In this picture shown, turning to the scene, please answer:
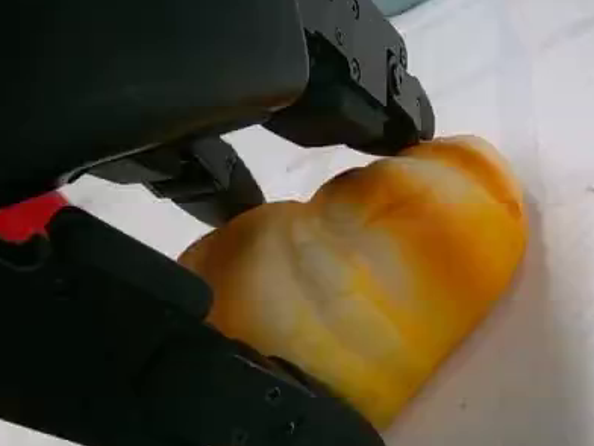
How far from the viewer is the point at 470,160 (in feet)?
0.455

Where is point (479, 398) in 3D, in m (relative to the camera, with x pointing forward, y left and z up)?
(0.126, -0.039, -0.038)

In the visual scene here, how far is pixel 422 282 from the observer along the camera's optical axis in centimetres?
12.6

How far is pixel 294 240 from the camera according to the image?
0.418 ft

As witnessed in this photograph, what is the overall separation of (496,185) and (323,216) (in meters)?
0.042

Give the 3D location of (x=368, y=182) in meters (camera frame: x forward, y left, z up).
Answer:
(0.132, -0.016, 0.009)

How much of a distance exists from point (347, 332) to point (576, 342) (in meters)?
0.048

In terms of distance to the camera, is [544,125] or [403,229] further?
[544,125]

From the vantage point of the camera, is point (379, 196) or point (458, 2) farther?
point (458, 2)

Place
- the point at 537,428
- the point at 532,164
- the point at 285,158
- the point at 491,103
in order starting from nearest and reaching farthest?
the point at 537,428, the point at 532,164, the point at 491,103, the point at 285,158

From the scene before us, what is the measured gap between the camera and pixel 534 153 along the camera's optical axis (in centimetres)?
18.0

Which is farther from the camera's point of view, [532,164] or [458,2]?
[458,2]

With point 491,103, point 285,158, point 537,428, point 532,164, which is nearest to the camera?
point 537,428

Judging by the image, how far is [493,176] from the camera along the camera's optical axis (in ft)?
0.455

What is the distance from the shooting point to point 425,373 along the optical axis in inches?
5.06

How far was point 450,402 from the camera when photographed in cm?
12.9

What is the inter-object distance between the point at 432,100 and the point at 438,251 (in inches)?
5.50

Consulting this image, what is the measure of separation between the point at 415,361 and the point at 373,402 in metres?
0.013

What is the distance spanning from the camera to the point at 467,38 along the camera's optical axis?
281mm

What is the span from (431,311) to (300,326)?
0.029 m

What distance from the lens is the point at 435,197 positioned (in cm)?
13.0

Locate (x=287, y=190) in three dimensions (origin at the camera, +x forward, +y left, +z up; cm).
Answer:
(27.6, 0.4, 1.5)
